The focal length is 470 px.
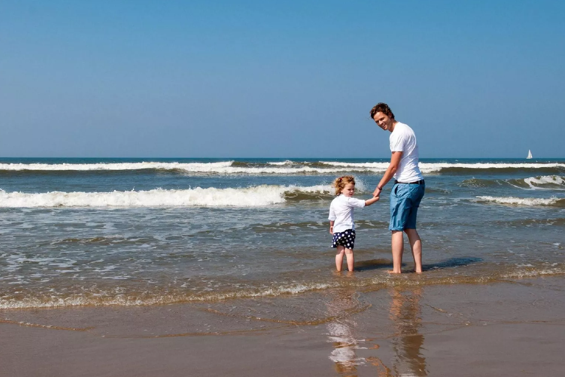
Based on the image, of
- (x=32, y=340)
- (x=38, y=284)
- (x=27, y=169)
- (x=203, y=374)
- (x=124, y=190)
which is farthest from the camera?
(x=27, y=169)

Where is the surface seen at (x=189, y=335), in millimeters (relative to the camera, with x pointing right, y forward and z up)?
(-709, 3592, -1119)

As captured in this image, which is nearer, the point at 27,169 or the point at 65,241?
the point at 65,241

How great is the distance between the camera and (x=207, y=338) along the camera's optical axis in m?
3.53

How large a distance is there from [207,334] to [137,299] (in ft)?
4.00

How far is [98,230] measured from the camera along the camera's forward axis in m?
8.70

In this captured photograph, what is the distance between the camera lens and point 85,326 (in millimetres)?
3783

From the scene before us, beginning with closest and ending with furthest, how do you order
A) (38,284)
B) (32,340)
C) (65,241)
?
1. (32,340)
2. (38,284)
3. (65,241)

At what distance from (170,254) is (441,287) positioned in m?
3.64

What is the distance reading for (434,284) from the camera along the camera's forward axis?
17.3 feet

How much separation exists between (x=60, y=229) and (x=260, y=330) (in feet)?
21.1

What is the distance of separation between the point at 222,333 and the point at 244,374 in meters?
0.80

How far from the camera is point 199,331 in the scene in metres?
3.68

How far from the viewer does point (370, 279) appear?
5.36 metres

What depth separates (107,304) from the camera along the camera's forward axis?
4.39m

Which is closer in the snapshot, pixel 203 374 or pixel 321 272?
pixel 203 374

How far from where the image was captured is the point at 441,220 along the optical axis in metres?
10.4

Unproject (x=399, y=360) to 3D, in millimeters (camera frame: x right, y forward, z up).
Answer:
(753, 3050, -1112)

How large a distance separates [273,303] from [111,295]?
1.61m

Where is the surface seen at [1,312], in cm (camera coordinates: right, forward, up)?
(-248, 413, -109)

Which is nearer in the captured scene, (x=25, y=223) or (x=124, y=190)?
(x=25, y=223)

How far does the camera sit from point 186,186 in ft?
71.6

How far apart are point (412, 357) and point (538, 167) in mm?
44133
